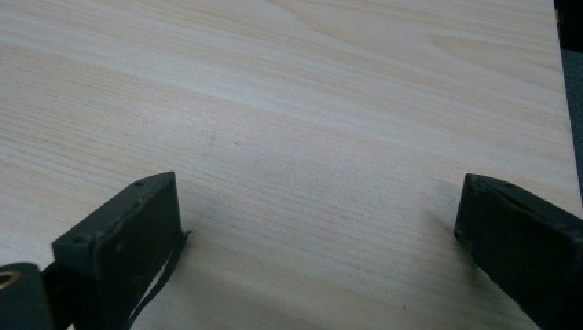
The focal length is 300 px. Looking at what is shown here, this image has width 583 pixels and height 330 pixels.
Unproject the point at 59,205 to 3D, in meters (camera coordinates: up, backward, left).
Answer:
(-0.014, -0.106, 0.083)

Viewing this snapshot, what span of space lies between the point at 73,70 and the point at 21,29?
1.64 inches

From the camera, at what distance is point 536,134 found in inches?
4.67

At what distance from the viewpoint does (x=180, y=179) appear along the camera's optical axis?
0.364 feet

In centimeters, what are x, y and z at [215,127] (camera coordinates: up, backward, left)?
(1.6, -12.0, 3.0)

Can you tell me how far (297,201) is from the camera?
108 mm

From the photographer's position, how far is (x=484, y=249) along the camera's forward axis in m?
0.079

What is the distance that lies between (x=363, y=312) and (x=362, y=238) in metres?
0.023

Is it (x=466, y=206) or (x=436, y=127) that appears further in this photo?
(x=436, y=127)

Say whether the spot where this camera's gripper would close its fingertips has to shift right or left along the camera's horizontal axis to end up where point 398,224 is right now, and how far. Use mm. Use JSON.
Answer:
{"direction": "right", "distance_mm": 29}

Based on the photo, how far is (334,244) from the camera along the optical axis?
10.1 cm

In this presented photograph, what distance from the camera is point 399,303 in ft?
0.308

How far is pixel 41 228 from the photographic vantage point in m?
0.103

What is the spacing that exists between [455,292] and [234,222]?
0.250ft

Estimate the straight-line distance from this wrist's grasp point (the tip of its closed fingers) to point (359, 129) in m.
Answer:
0.030

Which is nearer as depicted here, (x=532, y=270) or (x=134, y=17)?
(x=532, y=270)

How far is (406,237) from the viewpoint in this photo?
0.336ft

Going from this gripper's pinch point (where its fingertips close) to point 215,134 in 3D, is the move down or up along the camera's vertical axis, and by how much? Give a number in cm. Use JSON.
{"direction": "up", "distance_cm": 2.1}

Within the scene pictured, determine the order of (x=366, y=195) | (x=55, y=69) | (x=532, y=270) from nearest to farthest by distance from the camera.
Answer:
1. (x=532, y=270)
2. (x=366, y=195)
3. (x=55, y=69)

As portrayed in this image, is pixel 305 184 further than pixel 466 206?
Yes

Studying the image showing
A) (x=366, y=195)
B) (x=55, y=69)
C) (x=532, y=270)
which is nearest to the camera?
(x=532, y=270)

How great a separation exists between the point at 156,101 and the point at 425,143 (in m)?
0.111

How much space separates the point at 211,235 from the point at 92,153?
59 mm

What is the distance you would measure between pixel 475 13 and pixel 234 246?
155 mm

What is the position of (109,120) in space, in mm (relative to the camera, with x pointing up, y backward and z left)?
(19, -121, 74)

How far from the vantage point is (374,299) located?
0.309ft

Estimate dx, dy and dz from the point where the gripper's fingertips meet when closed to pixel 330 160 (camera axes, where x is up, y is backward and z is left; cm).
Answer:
(1.0, -0.2, -0.6)
